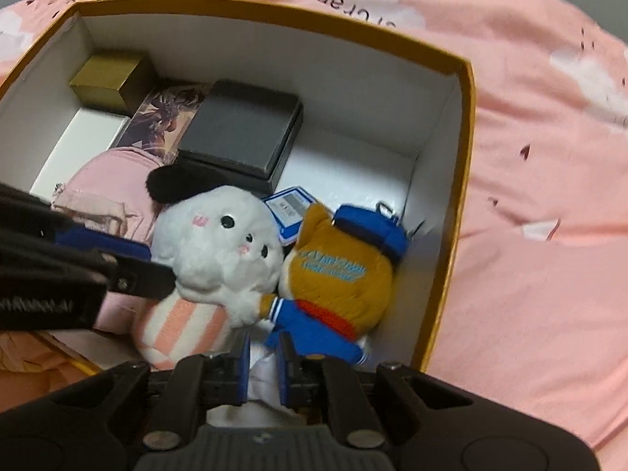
Prompt: Width of the white round plush please.
Response: 2.9 inches

Prompt: Pick the farther one: the dark case or the pink duvet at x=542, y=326.
Response: The dark case

